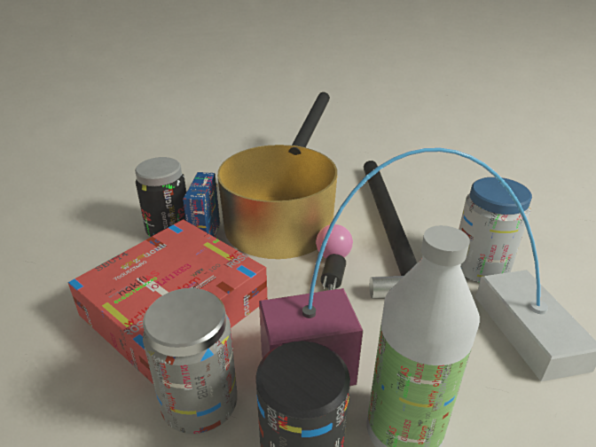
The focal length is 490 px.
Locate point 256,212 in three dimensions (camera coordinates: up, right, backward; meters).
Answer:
(0.014, -0.054, -0.633)

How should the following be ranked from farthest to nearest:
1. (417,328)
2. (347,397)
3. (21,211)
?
1. (21,211)
2. (347,397)
3. (417,328)

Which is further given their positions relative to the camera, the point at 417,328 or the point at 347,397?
the point at 347,397

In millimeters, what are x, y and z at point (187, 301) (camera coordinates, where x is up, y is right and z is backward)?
(-69, -99, -428)

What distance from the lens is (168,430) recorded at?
458mm

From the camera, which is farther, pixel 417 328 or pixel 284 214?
pixel 284 214

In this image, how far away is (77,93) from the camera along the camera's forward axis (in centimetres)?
123.6

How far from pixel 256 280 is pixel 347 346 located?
15.0 cm

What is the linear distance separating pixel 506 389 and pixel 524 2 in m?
2.11

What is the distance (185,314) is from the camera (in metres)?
0.41

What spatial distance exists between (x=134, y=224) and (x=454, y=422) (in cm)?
52.0

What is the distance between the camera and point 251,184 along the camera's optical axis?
0.78m

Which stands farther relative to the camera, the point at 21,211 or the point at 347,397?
the point at 21,211

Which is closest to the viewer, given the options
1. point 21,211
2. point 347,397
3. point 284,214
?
point 347,397

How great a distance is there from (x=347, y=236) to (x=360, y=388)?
0.21 metres

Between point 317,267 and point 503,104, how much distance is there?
887mm

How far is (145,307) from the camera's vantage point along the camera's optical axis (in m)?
0.52

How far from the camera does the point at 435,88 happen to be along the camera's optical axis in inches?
49.24

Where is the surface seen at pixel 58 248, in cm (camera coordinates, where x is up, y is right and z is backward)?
(-3.7, -35.0, -69.0)

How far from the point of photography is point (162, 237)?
0.62 meters

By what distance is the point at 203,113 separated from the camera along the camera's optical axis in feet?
3.66

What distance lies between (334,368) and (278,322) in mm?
92

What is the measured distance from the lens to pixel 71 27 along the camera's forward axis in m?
1.87
